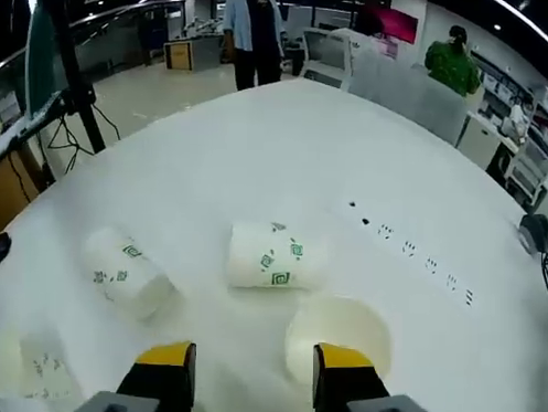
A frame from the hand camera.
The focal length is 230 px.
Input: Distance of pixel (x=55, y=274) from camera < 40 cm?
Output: Yes
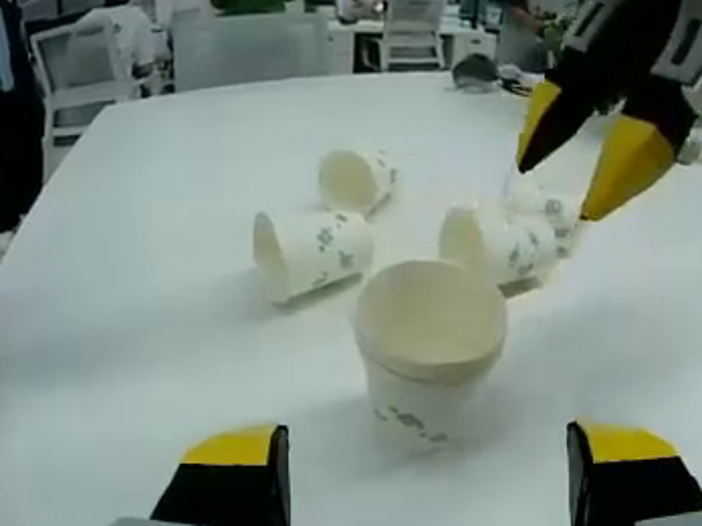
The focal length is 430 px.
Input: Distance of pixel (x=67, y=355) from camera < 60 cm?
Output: Yes
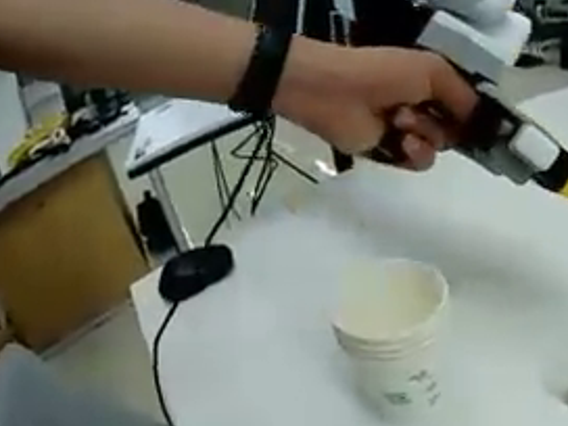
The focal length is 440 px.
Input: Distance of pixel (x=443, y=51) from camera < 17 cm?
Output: No
